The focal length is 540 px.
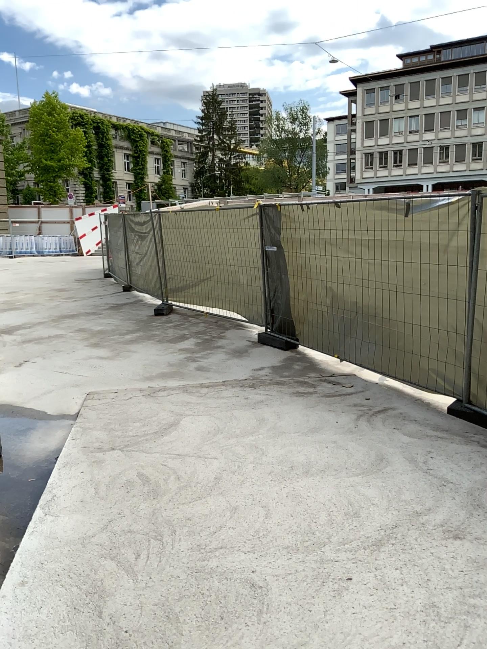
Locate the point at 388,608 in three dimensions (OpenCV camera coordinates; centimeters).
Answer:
(58, 116, 218)

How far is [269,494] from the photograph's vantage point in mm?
3211

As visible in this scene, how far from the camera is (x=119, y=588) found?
234 cm

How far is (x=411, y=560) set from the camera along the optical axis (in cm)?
251

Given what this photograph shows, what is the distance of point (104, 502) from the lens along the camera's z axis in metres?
3.18

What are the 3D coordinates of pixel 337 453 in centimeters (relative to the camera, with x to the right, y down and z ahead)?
(66, 93, 382)

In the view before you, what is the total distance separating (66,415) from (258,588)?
9.86 ft

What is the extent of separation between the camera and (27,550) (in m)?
2.66

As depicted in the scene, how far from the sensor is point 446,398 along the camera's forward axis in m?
4.99

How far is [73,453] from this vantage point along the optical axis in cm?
395

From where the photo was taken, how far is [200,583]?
7.75 feet

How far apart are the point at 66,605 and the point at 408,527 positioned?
1.69m

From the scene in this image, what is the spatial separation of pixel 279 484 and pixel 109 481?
109cm

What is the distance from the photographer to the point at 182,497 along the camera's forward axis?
320 centimetres

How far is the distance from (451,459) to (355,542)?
1332 mm

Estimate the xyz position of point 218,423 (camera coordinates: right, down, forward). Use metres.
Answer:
(-0.22, 0.85, 4.55)
